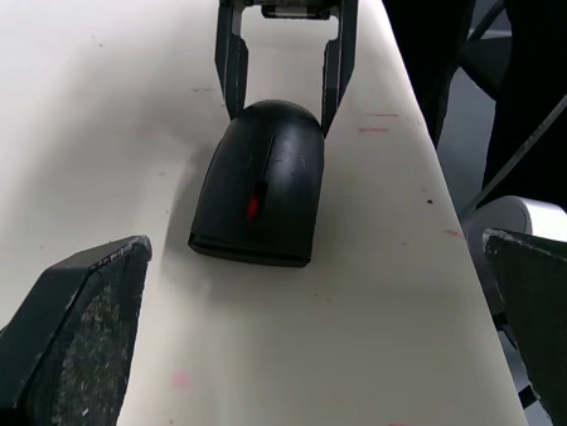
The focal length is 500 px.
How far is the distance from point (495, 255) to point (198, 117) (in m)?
0.251

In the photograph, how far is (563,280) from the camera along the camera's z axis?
0.258ft

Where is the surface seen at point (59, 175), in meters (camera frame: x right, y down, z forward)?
(-0.126, -0.021, 0.272)

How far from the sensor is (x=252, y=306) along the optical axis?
0.215 meters

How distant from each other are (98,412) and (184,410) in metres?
0.113

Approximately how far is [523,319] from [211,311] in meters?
0.143

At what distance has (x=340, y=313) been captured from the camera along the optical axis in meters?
0.216

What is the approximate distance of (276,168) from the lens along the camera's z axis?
9.44 inches

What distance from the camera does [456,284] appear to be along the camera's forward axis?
0.234m

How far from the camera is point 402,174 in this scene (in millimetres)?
294

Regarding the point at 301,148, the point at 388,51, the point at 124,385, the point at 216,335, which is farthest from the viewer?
the point at 388,51

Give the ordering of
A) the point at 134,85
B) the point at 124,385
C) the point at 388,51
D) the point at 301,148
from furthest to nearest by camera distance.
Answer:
the point at 388,51
the point at 134,85
the point at 301,148
the point at 124,385

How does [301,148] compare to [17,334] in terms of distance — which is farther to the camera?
[301,148]

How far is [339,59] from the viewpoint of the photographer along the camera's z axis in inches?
10.20

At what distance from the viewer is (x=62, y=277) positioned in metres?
0.072

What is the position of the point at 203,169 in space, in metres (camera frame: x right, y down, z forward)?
(-0.046, -0.025, 0.284)

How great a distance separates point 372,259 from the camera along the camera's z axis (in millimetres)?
242

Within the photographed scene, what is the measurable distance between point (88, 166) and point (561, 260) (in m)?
0.256

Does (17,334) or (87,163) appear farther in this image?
(87,163)

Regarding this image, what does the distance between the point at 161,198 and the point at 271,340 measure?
4.11 inches

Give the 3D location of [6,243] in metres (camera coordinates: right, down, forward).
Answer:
(-0.134, 0.015, 0.233)

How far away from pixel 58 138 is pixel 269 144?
14.0cm

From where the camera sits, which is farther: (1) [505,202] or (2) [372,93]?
(1) [505,202]
